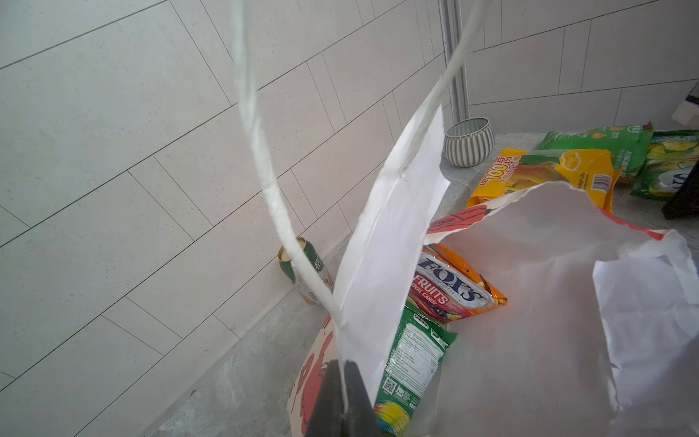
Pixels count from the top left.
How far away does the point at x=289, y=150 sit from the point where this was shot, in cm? 47.4
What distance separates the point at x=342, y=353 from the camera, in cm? 9.1
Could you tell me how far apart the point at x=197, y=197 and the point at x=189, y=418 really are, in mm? 345
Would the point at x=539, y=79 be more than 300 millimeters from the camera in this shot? yep
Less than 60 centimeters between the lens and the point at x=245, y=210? yep
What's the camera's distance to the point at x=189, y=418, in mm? 407
